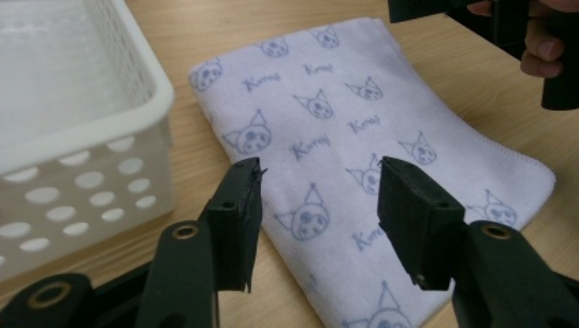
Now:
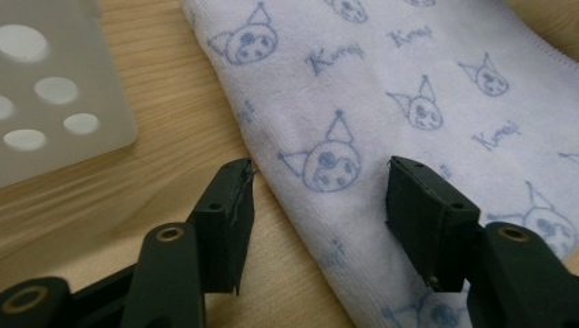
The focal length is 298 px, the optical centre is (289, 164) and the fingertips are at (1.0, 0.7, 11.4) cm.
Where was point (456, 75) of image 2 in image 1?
[397, 151]
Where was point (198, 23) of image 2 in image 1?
[215, 122]
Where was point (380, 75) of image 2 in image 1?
[341, 156]
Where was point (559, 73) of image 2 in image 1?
[472, 144]
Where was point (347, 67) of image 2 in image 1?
[318, 153]
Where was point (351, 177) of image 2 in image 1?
[323, 226]
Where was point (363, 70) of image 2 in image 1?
[330, 154]
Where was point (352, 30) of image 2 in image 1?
[322, 125]
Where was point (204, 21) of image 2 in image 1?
[219, 121]
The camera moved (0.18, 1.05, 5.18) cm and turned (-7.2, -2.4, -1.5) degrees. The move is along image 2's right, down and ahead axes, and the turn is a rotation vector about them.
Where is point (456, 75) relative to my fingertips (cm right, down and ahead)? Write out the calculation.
Same point in image 1: (397, 151)
Lens distortion: small
Corrected for the turn = (397, 151) rotated by (7.2, 2.4, 1.5) degrees = (414, 116)
Shift in x = 414 - 456 = -42 px
Pixels from centre = 414 - 289 = 125 px
Depth = (focal length * move right - pixels from centre * move ahead) / shift = (298 * 0.18 - 125 * 5.18) / (-42) = (53.64 - 647.5) / (-42) = -593.86 / (-42) = 14.1 cm
Right of the camera = (x - centre x) * depth / focal length = (456 - 289) * 14.1 / 298 = 7.9 cm
Down from the camera = (y - centre y) * depth / focal length = (75 - 164) * 14.1 / 298 = -4.2 cm
From the fingertips = (right, down, depth) - fingertips = (7.9, -4.2, 14.1) - (1.0, 0.7, 11.4) = (6.9, -4.9, 2.7) cm
Between the fingers? no
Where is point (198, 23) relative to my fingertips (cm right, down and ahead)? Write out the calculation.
Same point in image 1: (215, 122)
Lens distortion: small
Corrected for the turn = (215, 122) rotated by (7.2, 2.4, 1.5) degrees = (228, 82)
Shift in y = 82 - 23 = 59 px
Pixels from centre = 82 - 164 = -82 px
Depth = (focal length * move down - pixels from centre * move ahead) / shift = (298 * 1.05 - (-82) * 5.18) / 59 = (312.9 - (-424.76)) / 59 = 737.66 / 59 = 12.5 cm
Right of the camera = (x - centre x) * depth / focal length = (198 - 289) * 12.5 / 298 = -3.8 cm
Down from the camera = (y - centre y) * depth / focal length = (23 - 164) * 12.5 / 298 = -5.9 cm
From the fingertips = (right, down, depth) - fingertips = (-3.8, -5.9, 12.5) - (1.0, 0.7, 11.4) = (-4.8, -6.6, 1.1) cm
Between the fingers? no
